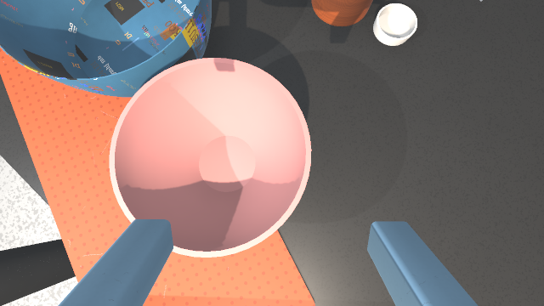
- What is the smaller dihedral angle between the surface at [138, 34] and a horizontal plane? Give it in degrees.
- ~0°
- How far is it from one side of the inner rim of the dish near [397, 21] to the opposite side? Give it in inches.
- ~1.8in
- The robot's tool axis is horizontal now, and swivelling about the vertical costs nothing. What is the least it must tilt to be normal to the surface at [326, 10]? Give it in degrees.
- ~0°
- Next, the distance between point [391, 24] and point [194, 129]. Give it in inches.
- ~11.3in
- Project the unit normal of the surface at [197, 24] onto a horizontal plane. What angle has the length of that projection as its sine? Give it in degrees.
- ~85°
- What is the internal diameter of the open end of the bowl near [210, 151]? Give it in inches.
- ~6.5in
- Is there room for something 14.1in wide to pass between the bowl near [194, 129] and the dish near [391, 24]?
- no
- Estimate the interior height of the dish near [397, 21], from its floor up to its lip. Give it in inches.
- ~0.5in
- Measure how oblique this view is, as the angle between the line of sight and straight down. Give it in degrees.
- ~10°
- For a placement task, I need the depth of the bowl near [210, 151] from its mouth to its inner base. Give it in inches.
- ~3.2in
